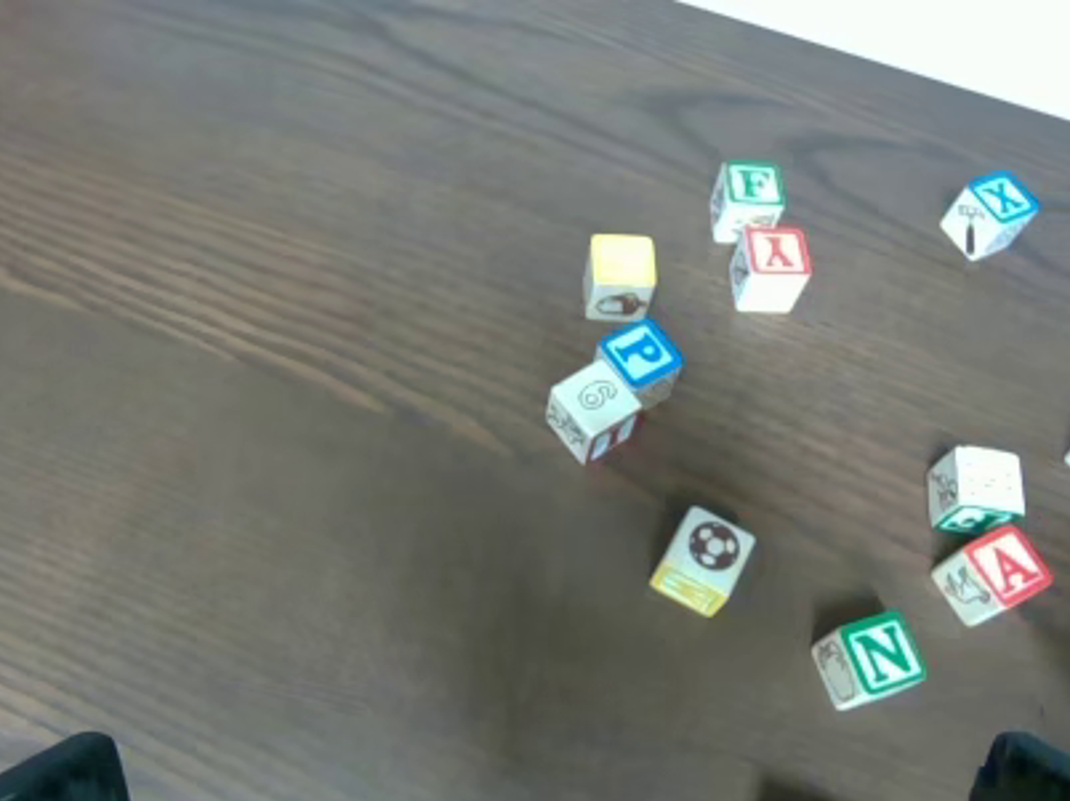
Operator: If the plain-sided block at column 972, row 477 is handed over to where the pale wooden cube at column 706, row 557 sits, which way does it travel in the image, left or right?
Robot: Left
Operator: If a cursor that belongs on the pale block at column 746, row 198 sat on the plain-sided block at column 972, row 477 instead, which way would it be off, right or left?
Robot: Right
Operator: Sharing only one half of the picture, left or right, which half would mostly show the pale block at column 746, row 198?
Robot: Right
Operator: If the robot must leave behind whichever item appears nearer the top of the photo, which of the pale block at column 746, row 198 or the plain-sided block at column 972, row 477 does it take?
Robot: The plain-sided block
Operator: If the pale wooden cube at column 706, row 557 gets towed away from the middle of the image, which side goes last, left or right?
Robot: Left
